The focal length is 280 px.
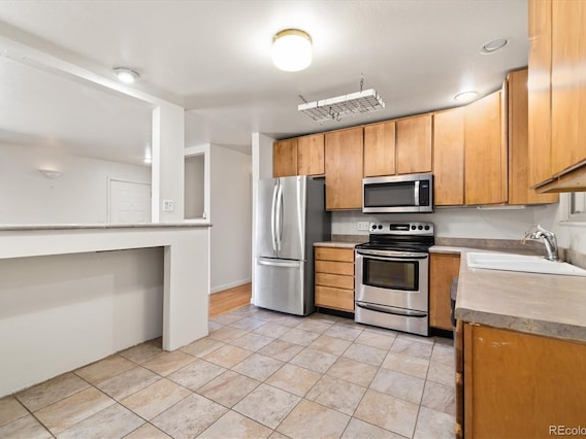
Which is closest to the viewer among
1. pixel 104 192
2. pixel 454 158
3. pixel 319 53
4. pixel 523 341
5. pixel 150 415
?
pixel 523 341

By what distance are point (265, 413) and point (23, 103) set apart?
3.76 meters

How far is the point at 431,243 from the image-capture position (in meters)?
3.24

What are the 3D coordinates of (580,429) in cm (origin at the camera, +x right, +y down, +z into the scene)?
(70, 51, 71)

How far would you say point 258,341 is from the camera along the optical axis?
2.66m

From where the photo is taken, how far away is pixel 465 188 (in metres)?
2.83

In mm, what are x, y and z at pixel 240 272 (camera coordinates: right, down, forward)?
(-940, 954, 5067)

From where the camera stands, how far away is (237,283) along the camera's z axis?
4980 mm

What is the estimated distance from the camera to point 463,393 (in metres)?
0.86

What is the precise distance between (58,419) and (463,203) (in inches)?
139

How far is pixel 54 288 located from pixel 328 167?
9.64 feet

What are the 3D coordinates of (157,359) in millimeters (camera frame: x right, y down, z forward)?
(-1106, 1138, 2279)

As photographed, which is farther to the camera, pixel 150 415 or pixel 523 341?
pixel 150 415

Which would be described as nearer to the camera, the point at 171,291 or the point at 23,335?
the point at 23,335

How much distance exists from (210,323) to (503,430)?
9.32 ft

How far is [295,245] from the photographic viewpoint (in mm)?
3385

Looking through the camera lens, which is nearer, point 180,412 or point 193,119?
point 180,412

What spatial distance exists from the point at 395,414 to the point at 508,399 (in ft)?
3.60

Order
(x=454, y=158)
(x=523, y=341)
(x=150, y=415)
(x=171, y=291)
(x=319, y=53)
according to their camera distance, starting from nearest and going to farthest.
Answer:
1. (x=523, y=341)
2. (x=150, y=415)
3. (x=319, y=53)
4. (x=171, y=291)
5. (x=454, y=158)

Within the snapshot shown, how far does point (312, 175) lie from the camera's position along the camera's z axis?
3.72 meters

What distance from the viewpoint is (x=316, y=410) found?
1695mm

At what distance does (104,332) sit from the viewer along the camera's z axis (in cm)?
228

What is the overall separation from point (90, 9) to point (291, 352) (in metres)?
2.75
